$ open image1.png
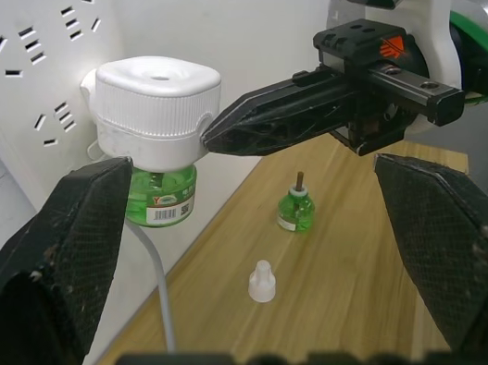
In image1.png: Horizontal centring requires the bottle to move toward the right.
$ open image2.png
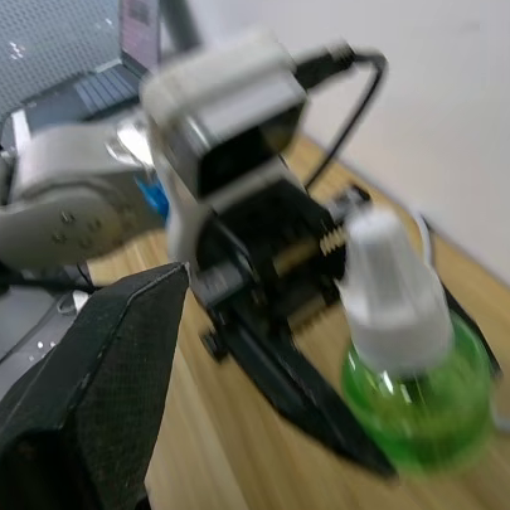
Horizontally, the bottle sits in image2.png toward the right.
